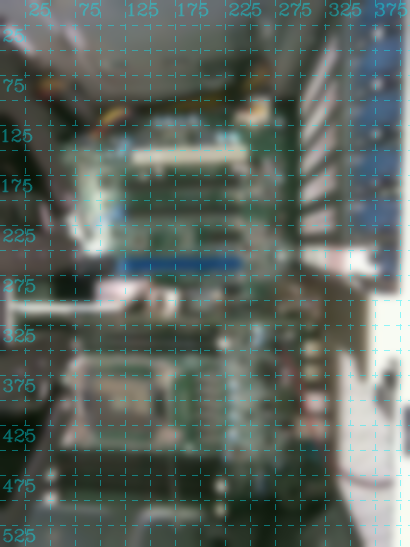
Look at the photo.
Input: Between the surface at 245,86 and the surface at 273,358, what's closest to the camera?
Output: surface at 245,86
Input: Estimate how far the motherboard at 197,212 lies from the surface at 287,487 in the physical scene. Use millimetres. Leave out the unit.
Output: 235
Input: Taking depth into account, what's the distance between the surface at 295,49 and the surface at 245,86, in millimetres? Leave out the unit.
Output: 34
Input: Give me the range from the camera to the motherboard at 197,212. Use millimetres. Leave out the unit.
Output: 256
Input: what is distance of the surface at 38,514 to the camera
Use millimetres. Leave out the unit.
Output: 282
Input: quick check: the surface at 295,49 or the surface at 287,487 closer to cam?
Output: surface at 295,49
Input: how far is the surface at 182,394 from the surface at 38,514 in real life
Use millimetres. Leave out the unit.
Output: 162
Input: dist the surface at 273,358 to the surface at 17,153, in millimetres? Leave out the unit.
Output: 231
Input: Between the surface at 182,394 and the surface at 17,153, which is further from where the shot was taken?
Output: surface at 182,394
